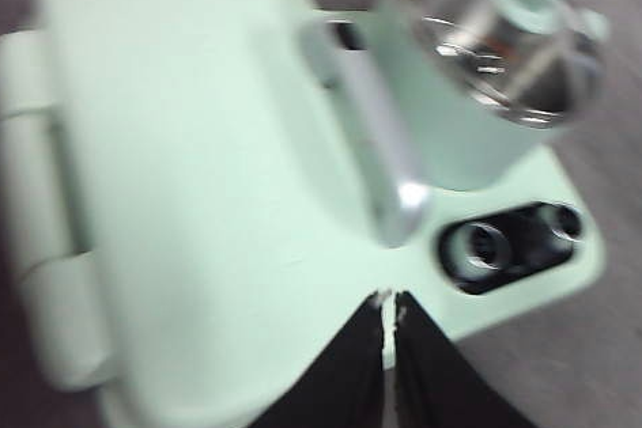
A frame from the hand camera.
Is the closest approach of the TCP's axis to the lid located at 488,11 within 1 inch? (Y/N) N.
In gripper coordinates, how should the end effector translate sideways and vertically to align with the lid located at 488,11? Right by 6.2 centimetres, up by 2.6 centimetres.
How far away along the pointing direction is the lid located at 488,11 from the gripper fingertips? 29.3 centimetres.
